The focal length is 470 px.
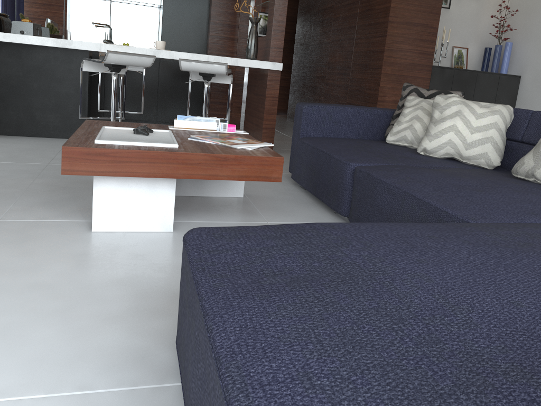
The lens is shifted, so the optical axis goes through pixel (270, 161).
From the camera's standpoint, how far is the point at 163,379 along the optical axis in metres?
0.98

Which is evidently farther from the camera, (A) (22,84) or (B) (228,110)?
(B) (228,110)

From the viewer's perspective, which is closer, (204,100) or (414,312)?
(414,312)

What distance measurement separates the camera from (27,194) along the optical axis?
215cm

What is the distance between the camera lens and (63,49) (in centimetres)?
357

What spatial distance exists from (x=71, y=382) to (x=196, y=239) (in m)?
0.38

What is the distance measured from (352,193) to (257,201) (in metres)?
0.53

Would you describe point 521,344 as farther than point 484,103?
No

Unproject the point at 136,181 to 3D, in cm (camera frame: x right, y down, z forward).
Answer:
(-51, 8, 178)

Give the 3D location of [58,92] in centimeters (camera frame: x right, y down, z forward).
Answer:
(-164, -53, 362)

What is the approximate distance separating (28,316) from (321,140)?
1.83 meters

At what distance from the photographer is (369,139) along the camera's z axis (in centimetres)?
305

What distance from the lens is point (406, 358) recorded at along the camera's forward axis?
59cm

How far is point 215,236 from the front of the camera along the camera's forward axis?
1.02 meters

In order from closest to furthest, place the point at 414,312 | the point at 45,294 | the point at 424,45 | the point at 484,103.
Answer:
the point at 414,312, the point at 45,294, the point at 484,103, the point at 424,45

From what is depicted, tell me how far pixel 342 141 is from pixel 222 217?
89 cm

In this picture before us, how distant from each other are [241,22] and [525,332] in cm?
478

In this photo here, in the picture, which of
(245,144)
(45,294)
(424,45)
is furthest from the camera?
(424,45)

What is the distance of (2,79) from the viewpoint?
11.5 ft

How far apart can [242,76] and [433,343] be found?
474cm

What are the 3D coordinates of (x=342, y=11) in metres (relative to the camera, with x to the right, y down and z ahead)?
(0.84, -1.76, 5.50)

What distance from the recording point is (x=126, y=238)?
1.74 meters

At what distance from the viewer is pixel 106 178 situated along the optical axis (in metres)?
1.75
